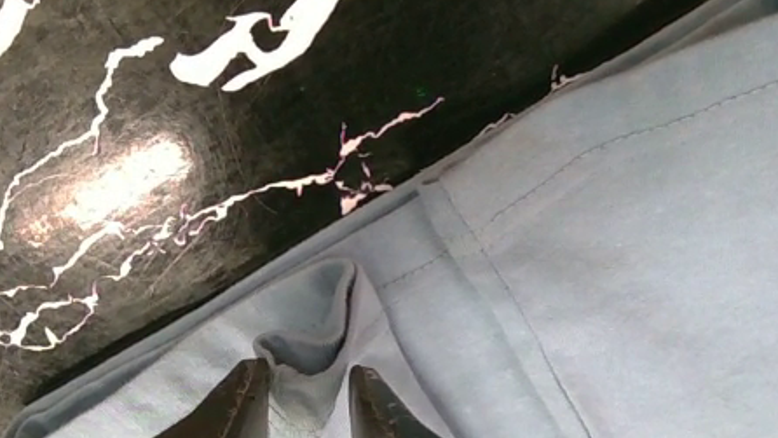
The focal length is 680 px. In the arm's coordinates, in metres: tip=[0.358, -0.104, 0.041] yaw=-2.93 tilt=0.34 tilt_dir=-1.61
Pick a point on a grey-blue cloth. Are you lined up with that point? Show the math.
Grey-blue cloth: at (618, 299)
Where the gripper would land: (302, 336)
Error right in the image: about 0.082 m
Error up in the image: about 0.004 m
Image right, in the arm's axes = (cos(yaw), sin(yaw)) = (cos(-2.93), sin(-2.93)) = (-0.978, -0.210)
Image up, in the arm's axes = (-sin(yaw), cos(yaw)) = (0.210, -0.978)
Move = error right * image right + error up * image up = 0.082 * (-0.978, -0.210) + 0.004 * (0.210, -0.978) = (-0.079, -0.021) m
New position = tip + move = (0.358, -0.104) + (-0.079, -0.021) = (0.279, -0.125) m
Length of the move = sqrt((-0.079)^2 + (-0.021)^2) = 0.082 m
Lined up (within 0.02 m)? 0.082 >= 0.02, so no
